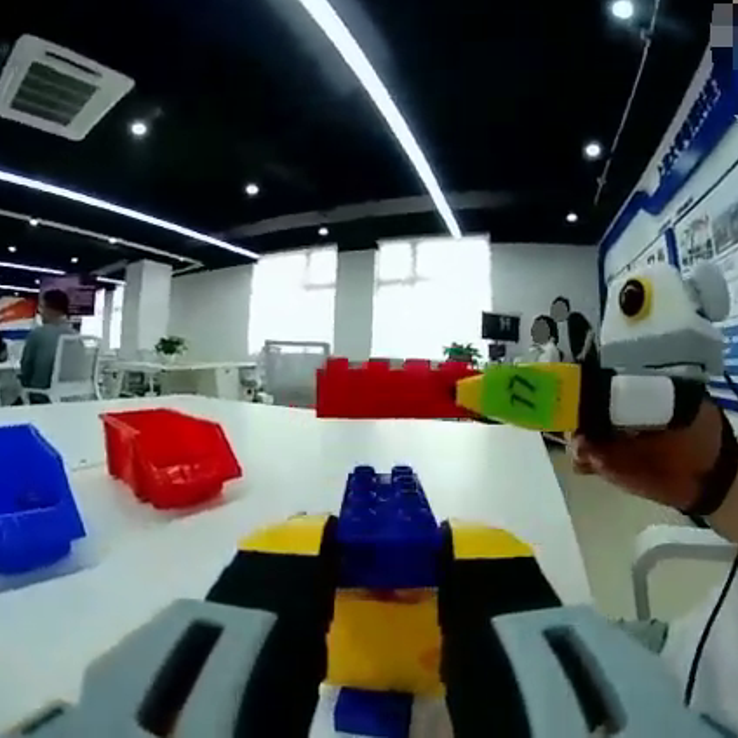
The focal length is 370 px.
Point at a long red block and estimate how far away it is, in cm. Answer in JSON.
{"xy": [369, 390], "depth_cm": 13.5}
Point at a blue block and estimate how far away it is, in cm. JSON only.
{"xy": [389, 533], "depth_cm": 9.3}
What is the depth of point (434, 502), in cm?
38.4
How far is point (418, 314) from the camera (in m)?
4.832
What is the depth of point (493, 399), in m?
0.125
